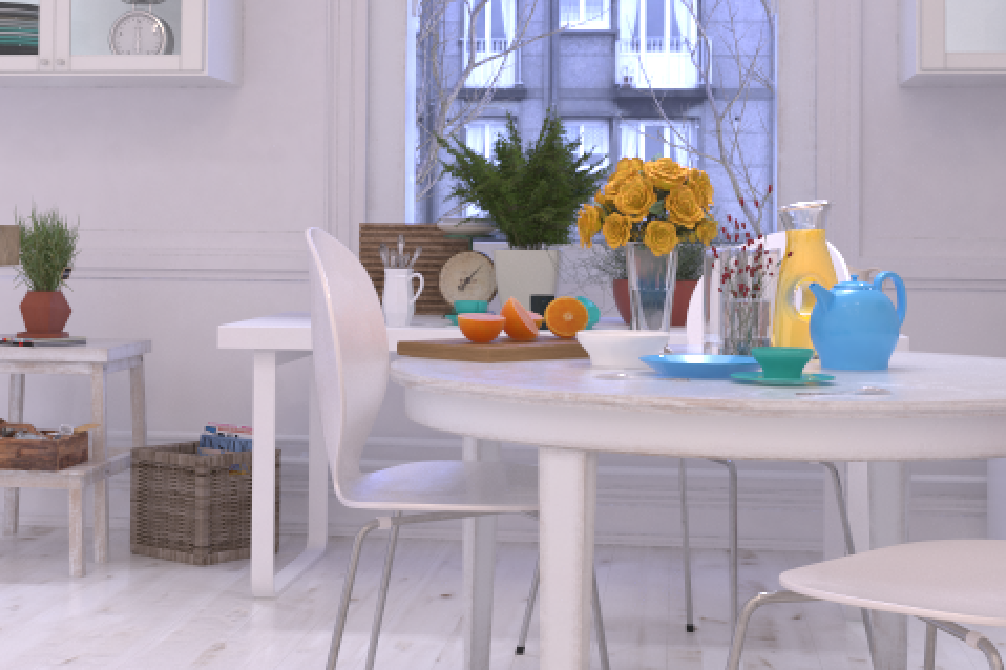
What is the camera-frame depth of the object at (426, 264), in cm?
484.4
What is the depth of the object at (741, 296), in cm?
315.6
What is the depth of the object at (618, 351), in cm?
294.0
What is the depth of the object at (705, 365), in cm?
277.3
